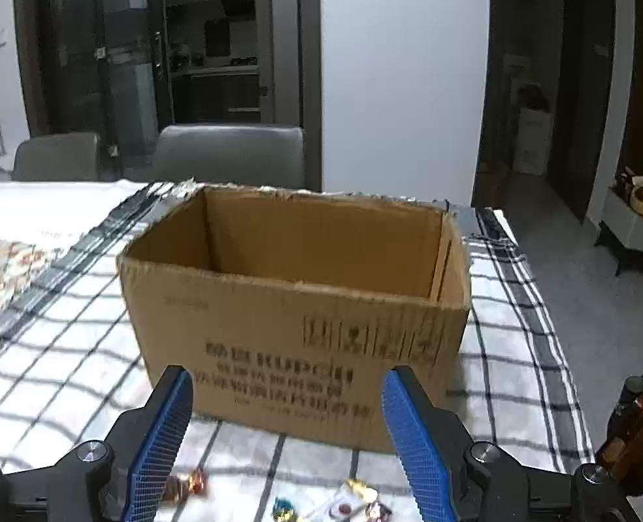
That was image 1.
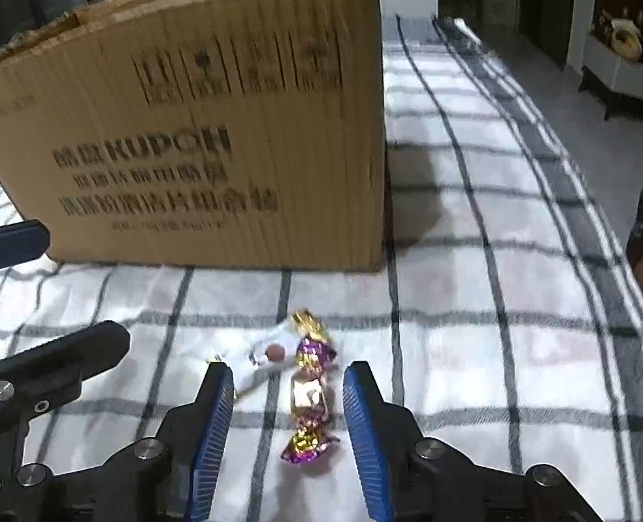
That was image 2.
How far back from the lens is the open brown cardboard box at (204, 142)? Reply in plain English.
The camera sees the open brown cardboard box at (204, 142) at a depth of 6in.
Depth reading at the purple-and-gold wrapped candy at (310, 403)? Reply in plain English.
Seen from the camera, the purple-and-gold wrapped candy at (310, 403) lies at a depth of 6in.
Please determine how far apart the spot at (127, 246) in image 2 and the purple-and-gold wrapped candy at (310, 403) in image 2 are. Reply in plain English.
The spot at (127, 246) in image 2 and the purple-and-gold wrapped candy at (310, 403) in image 2 sit about 6in from each other.
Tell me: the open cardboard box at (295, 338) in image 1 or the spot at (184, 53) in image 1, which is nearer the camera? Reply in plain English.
Of the open cardboard box at (295, 338) in image 1 and the spot at (184, 53) in image 1, nearest the camera position is the open cardboard box at (295, 338) in image 1.
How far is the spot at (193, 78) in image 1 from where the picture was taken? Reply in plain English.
Seen from the camera, the spot at (193, 78) in image 1 lies at a depth of 129in.
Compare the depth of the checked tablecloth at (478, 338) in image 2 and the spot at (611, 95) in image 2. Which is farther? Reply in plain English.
Of the checked tablecloth at (478, 338) in image 2 and the spot at (611, 95) in image 2, the one with the larger depth is the spot at (611, 95) in image 2.
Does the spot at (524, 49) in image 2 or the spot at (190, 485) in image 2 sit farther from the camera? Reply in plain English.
Of the spot at (524, 49) in image 2 and the spot at (190, 485) in image 2, the more remote from the camera is the spot at (524, 49) in image 2.
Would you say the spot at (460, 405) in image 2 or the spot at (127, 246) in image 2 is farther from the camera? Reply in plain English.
Of the spot at (460, 405) in image 2 and the spot at (127, 246) in image 2, the one with the larger depth is the spot at (127, 246) in image 2.
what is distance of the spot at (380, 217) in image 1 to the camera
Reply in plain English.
The scene depth at the spot at (380, 217) in image 1 is 14in.
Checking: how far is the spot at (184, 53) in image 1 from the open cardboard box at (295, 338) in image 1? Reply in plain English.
From the spot at (184, 53) in image 1 to the open cardboard box at (295, 338) in image 1 it is 156in.
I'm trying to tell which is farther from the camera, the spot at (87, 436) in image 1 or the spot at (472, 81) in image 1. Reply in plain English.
Out of the spot at (87, 436) in image 1 and the spot at (472, 81) in image 1, the one further from the camera is the spot at (472, 81) in image 1.
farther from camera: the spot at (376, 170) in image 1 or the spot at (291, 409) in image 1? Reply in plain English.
Looking at the spot at (376, 170) in image 1 and the spot at (291, 409) in image 1, the one further back is the spot at (376, 170) in image 1.
